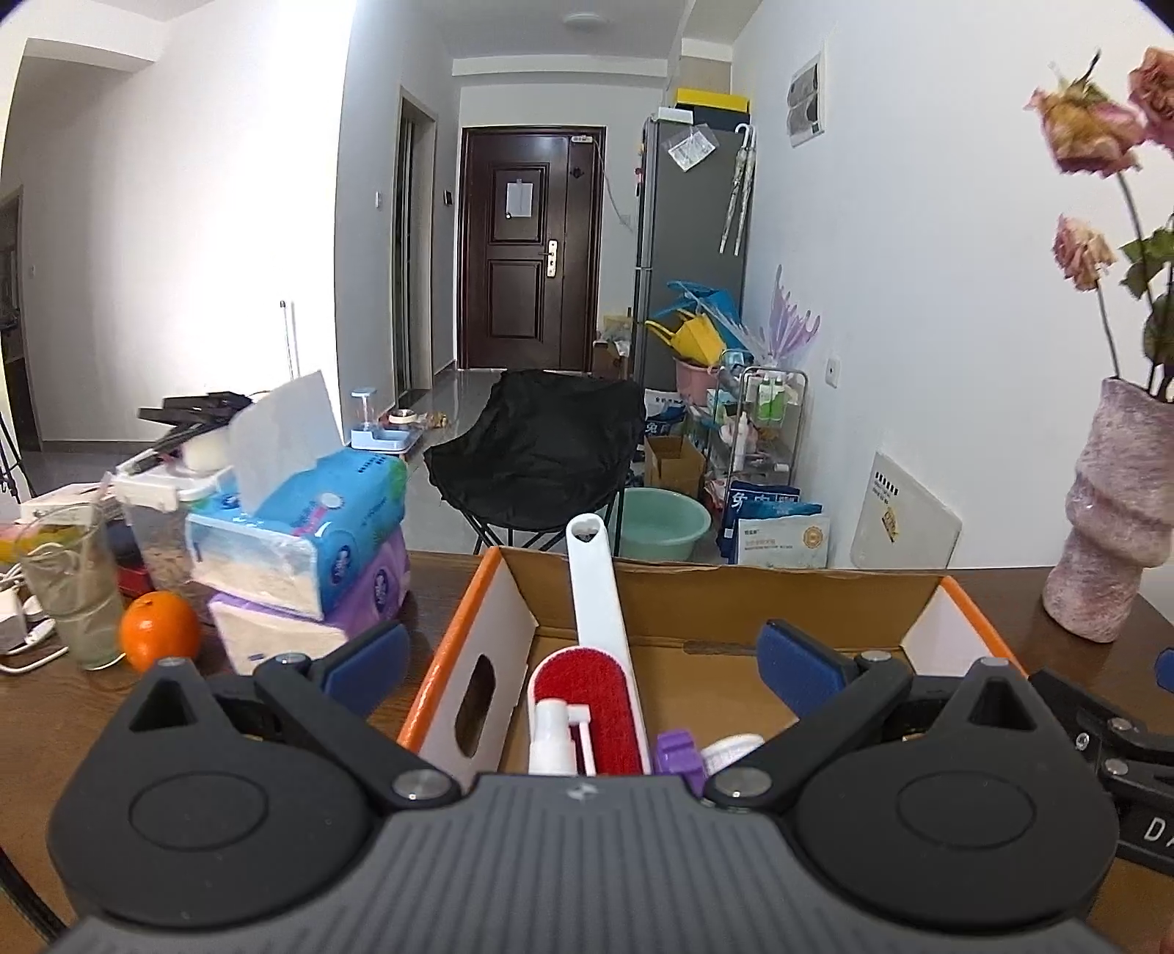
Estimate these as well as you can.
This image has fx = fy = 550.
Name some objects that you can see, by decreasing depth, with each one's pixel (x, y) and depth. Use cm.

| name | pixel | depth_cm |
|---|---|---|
| clear plastic container | [366, 416] | 261.2 |
| cardboard box | [673, 463] | 209.3 |
| green plastic basin | [660, 525] | 187.9 |
| black folding chair | [545, 450] | 160.9 |
| cardboard box | [693, 632] | 36.8 |
| clear plastic container | [156, 503] | 28.8 |
| purple tissue pack | [251, 633] | 28.2 |
| orange fruit | [157, 625] | 27.3 |
| blue tissue pack | [310, 540] | 26.6 |
| red lint brush | [595, 677] | 26.2 |
| purple plastic object | [676, 752] | 22.5 |

